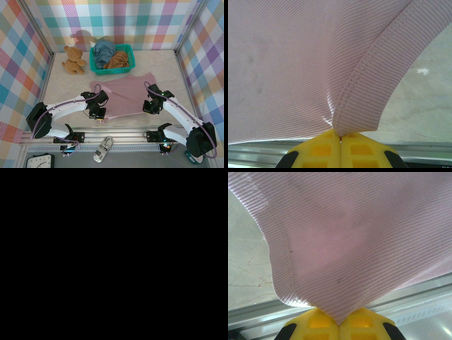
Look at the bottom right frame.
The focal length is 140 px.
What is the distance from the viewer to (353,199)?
10.1 cm

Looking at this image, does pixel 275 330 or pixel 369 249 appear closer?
pixel 369 249

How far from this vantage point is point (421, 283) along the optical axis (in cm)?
20.3

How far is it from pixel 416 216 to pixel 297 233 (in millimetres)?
84

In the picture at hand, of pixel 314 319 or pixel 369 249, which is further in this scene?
pixel 369 249

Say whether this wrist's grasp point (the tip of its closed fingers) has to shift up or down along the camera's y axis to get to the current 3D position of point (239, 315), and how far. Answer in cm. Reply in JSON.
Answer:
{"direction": "down", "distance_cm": 2.9}

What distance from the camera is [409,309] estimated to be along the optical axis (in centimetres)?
23.8

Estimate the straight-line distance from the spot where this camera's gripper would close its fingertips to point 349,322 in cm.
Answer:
2.8

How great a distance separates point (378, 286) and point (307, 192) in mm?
79

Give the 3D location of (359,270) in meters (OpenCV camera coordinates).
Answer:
(0.014, 0.009, 0.085)

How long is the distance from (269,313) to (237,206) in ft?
0.395

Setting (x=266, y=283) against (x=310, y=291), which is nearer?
(x=310, y=291)

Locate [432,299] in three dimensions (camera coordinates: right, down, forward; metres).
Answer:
(0.166, 0.076, 0.240)

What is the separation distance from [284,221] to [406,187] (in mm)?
95

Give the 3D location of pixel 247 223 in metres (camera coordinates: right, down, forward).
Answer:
(-0.067, -0.024, 0.101)

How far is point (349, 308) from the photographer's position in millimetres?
75

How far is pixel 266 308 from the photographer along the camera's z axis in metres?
0.153

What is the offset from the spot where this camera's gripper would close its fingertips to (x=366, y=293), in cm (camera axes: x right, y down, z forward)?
(1.6, -1.3, -1.2)

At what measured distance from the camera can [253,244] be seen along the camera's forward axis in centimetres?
11.0

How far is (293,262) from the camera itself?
0.101 meters

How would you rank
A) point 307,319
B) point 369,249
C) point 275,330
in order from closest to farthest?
point 307,319, point 369,249, point 275,330

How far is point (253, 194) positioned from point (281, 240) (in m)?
0.034

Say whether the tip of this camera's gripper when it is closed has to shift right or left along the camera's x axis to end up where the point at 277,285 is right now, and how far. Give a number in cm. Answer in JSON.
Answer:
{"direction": "left", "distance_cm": 4.4}

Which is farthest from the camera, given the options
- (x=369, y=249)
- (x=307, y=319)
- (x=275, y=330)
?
(x=275, y=330)

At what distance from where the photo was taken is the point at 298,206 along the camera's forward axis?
9.8 centimetres

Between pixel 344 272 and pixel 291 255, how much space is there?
0.140ft

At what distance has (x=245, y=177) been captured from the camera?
0.086 metres
